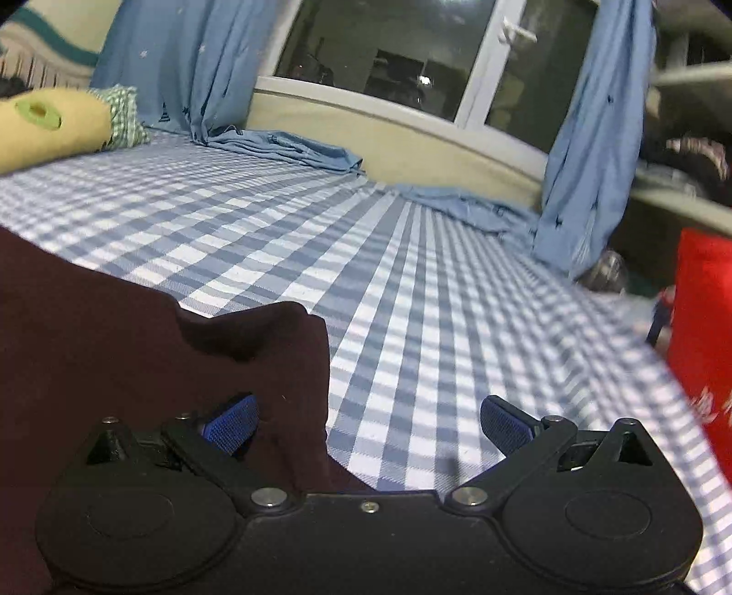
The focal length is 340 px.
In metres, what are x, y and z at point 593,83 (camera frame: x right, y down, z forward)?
(0.703, -0.739, 0.720)

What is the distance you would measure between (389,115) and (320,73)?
36.1cm

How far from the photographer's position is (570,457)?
75mm

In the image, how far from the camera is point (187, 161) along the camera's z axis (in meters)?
0.65

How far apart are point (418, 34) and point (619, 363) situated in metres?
1.33

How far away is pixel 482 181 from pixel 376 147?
398 mm

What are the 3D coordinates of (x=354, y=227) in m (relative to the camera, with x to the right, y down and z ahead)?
(-0.028, -0.139, 0.525)

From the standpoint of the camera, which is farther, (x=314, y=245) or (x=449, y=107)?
(x=449, y=107)

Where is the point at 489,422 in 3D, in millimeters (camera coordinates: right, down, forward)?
(44, 40, 119)

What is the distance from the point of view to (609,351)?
411 millimetres

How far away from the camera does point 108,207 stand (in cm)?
32.0

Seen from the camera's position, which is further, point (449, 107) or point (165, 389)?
point (449, 107)

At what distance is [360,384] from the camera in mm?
211

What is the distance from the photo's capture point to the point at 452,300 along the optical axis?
0.38 m

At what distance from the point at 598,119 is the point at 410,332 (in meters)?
1.02

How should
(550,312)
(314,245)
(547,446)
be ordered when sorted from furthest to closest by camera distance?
(550,312) → (314,245) → (547,446)

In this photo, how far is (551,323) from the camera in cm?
42.5

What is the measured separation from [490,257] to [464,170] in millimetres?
607

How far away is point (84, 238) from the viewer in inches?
9.65

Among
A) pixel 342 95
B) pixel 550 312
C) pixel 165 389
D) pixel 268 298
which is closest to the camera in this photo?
pixel 165 389

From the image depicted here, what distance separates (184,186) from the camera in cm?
47.1

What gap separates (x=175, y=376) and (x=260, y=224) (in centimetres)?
31.4
